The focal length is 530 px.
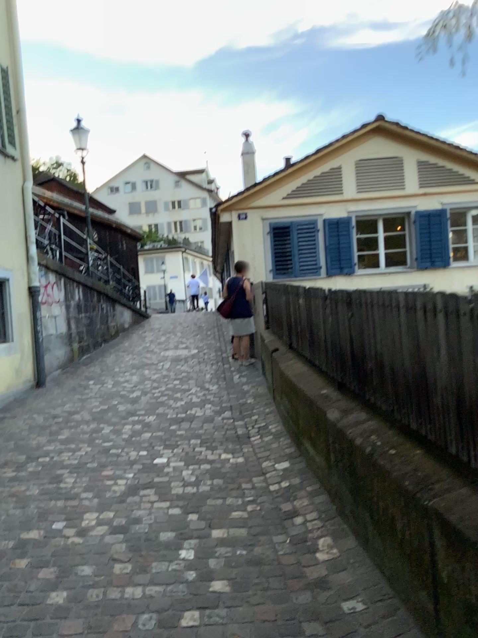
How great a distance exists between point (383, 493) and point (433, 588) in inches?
16.8

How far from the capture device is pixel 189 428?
193 inches

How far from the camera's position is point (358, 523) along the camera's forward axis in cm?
260

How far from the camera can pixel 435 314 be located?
190 cm

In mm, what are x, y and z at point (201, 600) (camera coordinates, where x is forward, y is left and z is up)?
(2312, 159, -1263)

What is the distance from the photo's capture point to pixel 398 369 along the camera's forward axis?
2.31 metres

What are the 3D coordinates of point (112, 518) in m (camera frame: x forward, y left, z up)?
(3.13, 0.75, -1.22)

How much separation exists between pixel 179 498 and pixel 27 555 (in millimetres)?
971

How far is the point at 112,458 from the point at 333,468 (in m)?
1.93

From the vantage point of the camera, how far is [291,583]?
7.90 ft

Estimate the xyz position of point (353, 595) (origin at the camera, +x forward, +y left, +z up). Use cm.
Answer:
(225, -49, -121)

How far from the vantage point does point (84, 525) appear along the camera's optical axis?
3.05m

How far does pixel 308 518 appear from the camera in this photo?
9.80 feet

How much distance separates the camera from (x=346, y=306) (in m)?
2.99

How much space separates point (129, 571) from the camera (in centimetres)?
257
